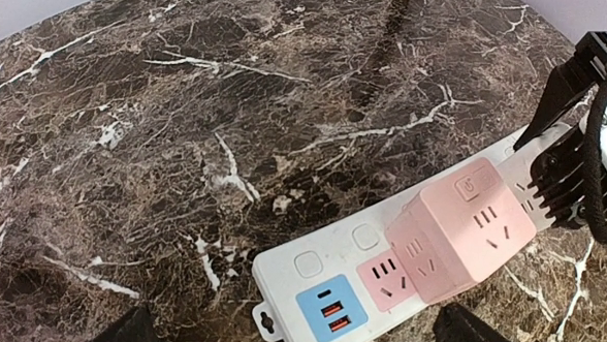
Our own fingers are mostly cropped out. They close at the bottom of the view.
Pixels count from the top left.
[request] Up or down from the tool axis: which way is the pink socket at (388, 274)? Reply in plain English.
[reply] It's down.
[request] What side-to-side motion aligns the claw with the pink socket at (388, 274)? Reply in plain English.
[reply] Around 5.8 centimeters to the right.
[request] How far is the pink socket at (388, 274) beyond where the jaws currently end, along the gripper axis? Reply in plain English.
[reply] Estimated 9.3 centimeters.
